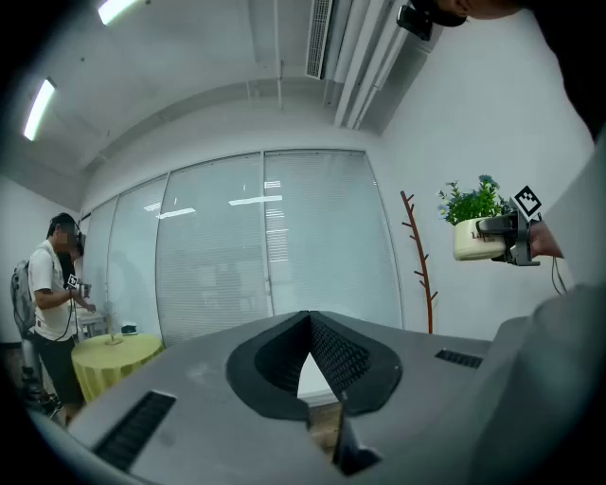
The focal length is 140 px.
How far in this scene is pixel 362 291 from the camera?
956mm

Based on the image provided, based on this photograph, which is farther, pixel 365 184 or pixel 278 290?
pixel 365 184

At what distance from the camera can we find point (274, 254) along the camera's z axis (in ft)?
3.13

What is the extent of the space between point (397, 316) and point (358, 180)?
1.15 m

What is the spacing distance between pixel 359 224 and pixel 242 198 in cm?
88.7

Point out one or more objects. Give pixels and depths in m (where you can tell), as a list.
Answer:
- glass wall (266,247)
- yellow table (109,354)
- red branch rack (424,270): 0.798 m
- person (51,293)

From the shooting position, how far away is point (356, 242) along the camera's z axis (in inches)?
39.49

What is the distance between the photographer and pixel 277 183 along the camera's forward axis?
102.7 cm

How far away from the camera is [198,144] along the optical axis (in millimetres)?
1006

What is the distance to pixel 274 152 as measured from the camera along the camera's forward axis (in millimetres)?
1045

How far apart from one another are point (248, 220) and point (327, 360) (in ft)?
3.30

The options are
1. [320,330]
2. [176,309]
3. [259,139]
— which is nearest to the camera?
[320,330]

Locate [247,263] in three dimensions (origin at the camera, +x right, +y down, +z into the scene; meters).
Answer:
(-0.382, 0.149, 0.924)

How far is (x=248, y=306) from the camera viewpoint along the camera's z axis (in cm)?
88.3

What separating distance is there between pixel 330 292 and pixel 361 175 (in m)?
0.96

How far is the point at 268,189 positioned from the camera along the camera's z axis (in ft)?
3.33

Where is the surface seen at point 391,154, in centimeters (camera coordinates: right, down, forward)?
(82.6, -82.5, 110.8)

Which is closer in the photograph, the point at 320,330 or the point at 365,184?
the point at 320,330
